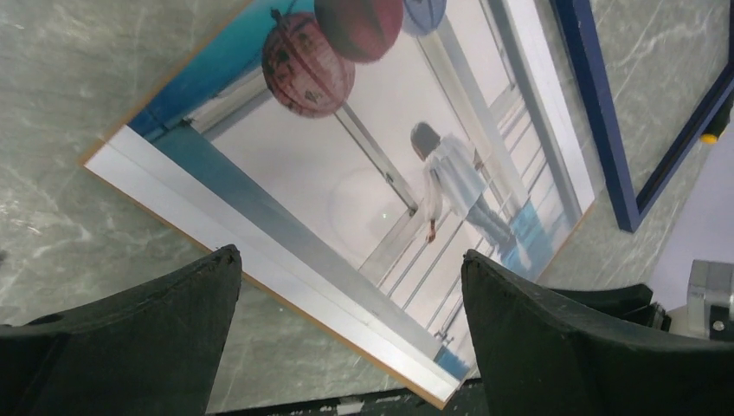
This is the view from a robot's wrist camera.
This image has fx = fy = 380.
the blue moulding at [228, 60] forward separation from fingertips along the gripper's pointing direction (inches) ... 4
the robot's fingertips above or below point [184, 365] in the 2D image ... above
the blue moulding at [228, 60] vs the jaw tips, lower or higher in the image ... higher
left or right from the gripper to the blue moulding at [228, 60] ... left
